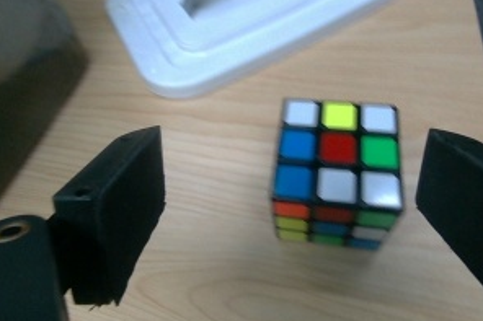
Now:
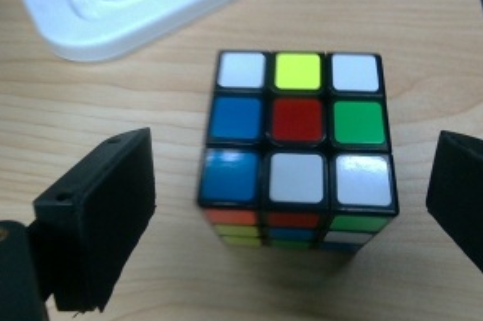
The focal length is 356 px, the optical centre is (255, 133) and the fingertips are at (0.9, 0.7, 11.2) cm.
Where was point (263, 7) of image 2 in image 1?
[311, 62]
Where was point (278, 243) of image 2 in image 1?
[319, 239]
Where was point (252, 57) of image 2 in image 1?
[309, 105]
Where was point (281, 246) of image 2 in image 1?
[321, 242]
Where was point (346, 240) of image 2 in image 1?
[368, 236]
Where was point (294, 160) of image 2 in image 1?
[335, 174]
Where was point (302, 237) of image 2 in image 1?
[338, 232]
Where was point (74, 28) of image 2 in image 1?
[166, 72]
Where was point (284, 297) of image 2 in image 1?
[321, 279]
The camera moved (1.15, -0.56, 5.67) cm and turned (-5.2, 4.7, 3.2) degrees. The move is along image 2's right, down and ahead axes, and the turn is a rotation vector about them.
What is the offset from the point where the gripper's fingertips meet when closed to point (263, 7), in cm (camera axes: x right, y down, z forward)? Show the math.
Same point in image 1: (311, 62)
Lens distortion: small
Without the rotation = (311, 62) rotated by (5.2, -4.7, -3.2) degrees = (277, 26)
Shift in y = 26 − 7 = 19 px
Pixels from centre = 26 − 133 = -107 px
Depth = (focal length × move down − pixels from centre × move ahead) ÷ shift = (356 × (-0.56) − (-107) × 5.67) ÷ 19 = (-199.36 − (-606.69)) ÷ 19 = 407.33 ÷ 19 = 21.4 cm
Right of the camera = (x − centre x) × depth ÷ focal length = (263 − 255) × 21.4 ÷ 356 = 0.5 cm
Down from the camera = (y − centre y) × depth ÷ focal length = (7 − 133) × 21.4 ÷ 356 = -7.6 cm
Offset = (right, down, depth) − fingertips = (0.5, -7.6, 21.4) − (0.9, 0.7, 11.2) = (-0.4, -8.3, 10.2) cm
If I closed now, would that point be between the fingertips? no
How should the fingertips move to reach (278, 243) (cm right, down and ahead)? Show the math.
Same point in image 1: (319, 239)
Lens distortion: small
Without the rotation = (319, 239) rotated by (5.2, -4.7, -3.2) degrees = (293, 201)
Shift in y = 201 − 243 = -42 px
Pixels from centre = 201 − 133 = 68 px
Depth = (focal length × move down − pixels from centre × move ahead) ÷ shift = (356 × (-0.56) − 68 × 5.67) ÷ (-42) = (-199.36 − 385.56) ÷ (-42) = -584.92 ÷ (-42) = 13.9 cm
Right of the camera = (x − centre x) × depth ÷ focal length = (278 − 255) × 13.9 ÷ 356 = 0.9 cm
Down from the camera = (y − centre y) × depth ÷ focal length = (243 − 133) × 13.9 ÷ 356 = 4.3 cm
Offset = (right, down, depth) − fingertips = (0.9, 4.3, 13.9) − (0.9, 0.7, 11.2) = (0.0, 3.6, 2.7) cm
If I closed now, would that point be between the fingertips? no
